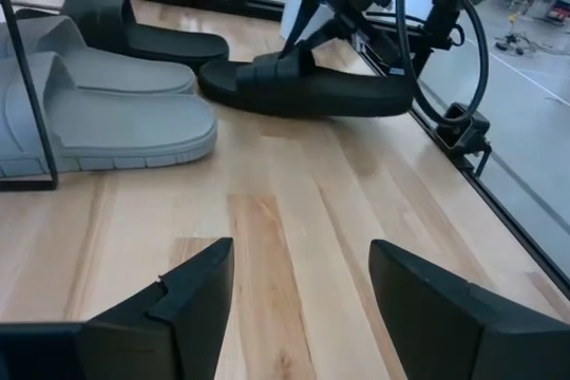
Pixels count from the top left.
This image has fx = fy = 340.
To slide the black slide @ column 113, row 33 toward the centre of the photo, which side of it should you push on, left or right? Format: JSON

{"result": "left"}

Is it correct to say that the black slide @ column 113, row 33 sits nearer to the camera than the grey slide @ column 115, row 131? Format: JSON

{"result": "no"}

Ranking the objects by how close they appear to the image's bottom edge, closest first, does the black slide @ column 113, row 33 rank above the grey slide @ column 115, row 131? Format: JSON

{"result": "no"}

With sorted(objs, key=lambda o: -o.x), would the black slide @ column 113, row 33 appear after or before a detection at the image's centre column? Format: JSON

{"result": "after"}

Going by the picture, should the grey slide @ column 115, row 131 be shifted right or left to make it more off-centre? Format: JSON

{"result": "left"}

